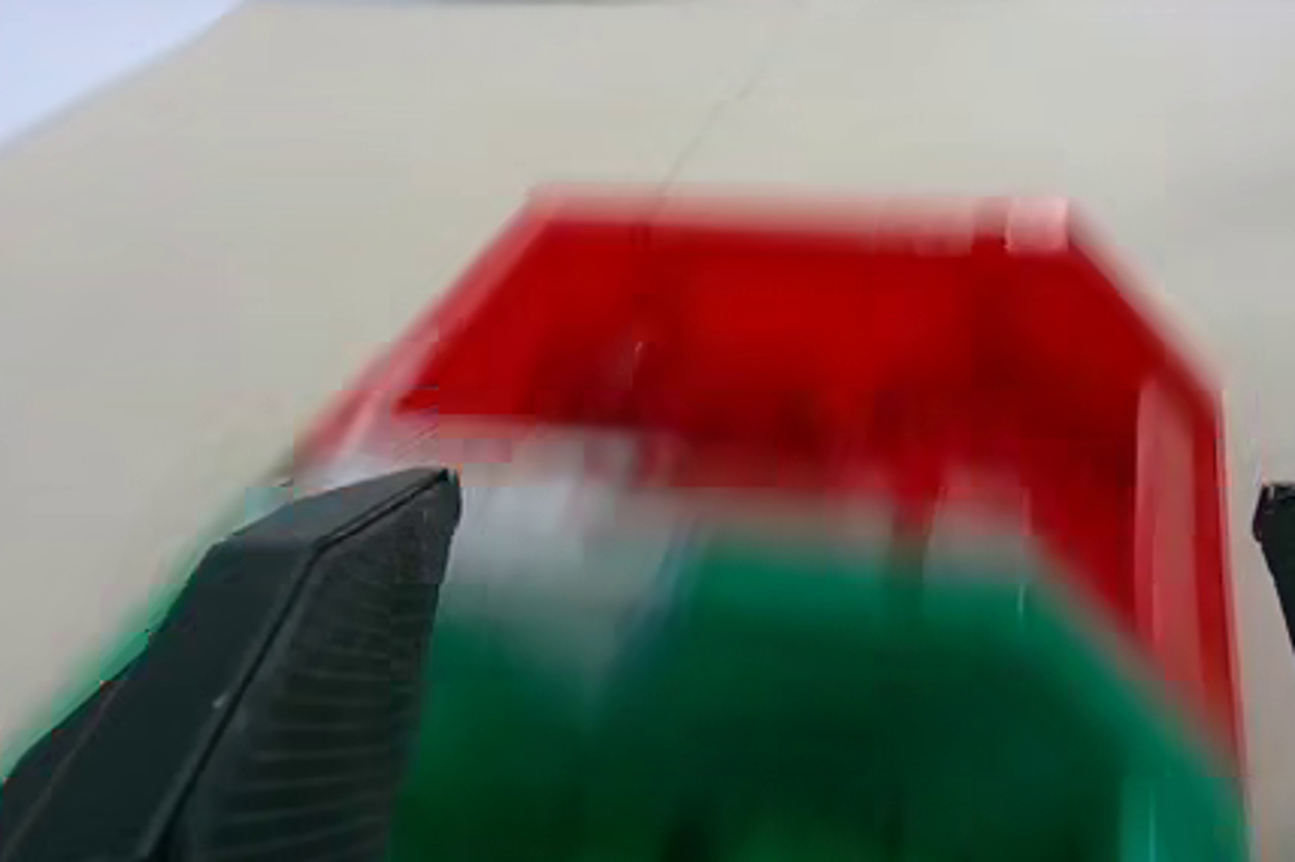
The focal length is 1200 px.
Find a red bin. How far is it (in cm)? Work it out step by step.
Location: (839, 361)
Edge pixels: (462, 275), (1223, 506)
Size in pixels = sqrt((1223 - 462)^2 + (506 - 275)^2) = 795 px
Real size ≈ 19.4 cm
Depth = focal length * real size / size in pixels = 1200 * 19.4 / 795 = 29.3 cm
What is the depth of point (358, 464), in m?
0.235
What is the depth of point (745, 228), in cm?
31.3
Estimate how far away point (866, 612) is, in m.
0.194
